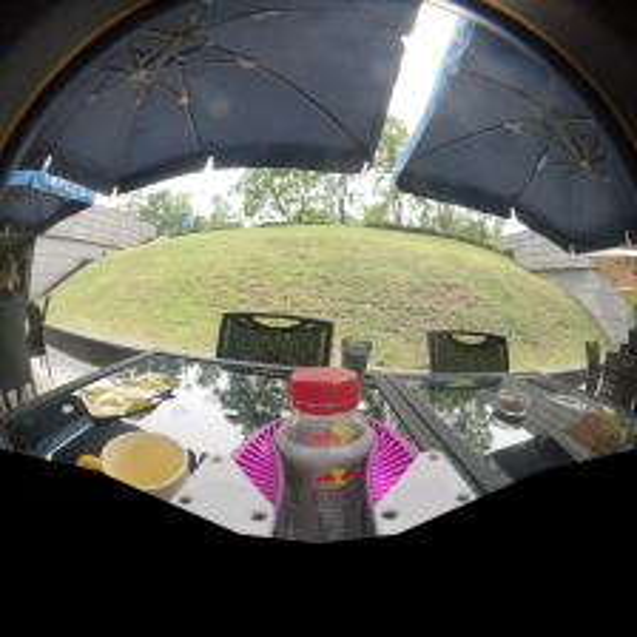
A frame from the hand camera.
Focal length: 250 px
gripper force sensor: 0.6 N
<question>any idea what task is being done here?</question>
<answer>It looks like a pick-and-place of a drink at an outdoor table, though the goal isn't clear from one frame.</answer>
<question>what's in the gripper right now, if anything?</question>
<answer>It looks to be holding a Red Bull bottle with a red cap between its magenta fingers.</answer>
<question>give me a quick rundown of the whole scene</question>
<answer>It's an outdoor seating area with glass-topped tables, dark chairs and big dark umbrellas overhead. A grassy mound with trees behind it fills the background. A pale yellow cup and a crumpled yellowish wrapper or cloth are on the left of the table, and a bottle is right in front of the camera.</answer>
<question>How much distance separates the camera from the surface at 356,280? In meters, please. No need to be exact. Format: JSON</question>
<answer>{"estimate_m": 3.9}</answer>
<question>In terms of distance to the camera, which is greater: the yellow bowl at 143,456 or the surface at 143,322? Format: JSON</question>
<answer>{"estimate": "surface at 143,322"}</answer>
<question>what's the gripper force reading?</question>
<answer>The gripper force sensor reads 0.6 N.</answer>
